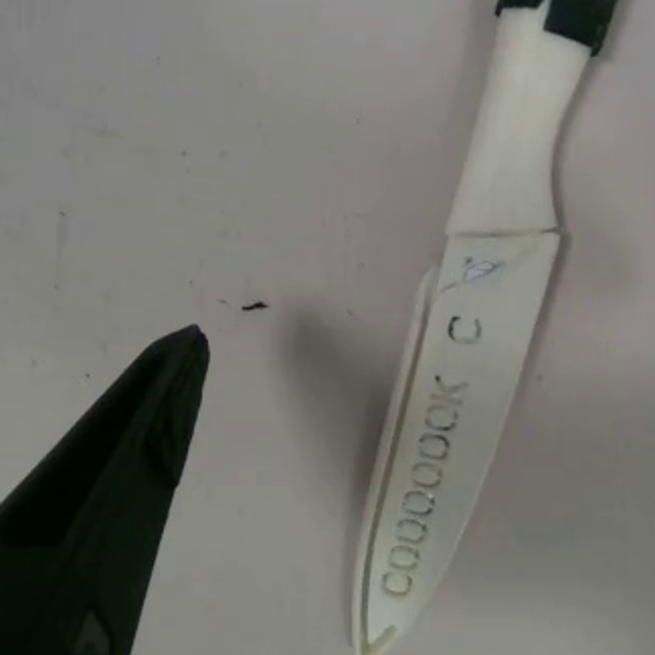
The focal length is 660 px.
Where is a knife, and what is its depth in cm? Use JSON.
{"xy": [480, 300], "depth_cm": 12.8}
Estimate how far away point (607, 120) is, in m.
0.124
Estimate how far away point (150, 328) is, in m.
0.144
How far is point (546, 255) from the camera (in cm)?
12.6
